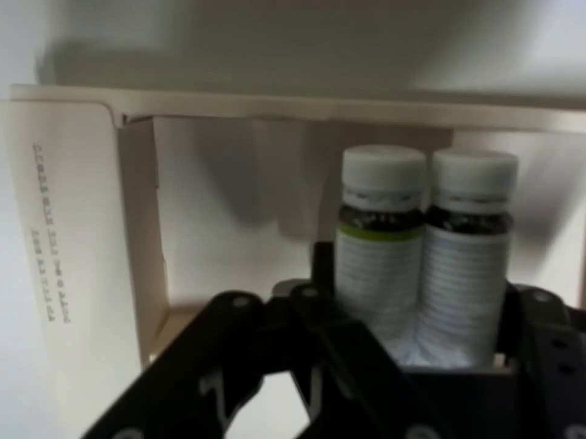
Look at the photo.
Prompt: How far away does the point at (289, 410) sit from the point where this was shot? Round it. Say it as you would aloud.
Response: Nineteen centimetres

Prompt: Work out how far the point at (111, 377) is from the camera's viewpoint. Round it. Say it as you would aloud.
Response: Seventeen centimetres

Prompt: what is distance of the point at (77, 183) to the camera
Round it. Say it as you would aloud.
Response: Fourteen centimetres

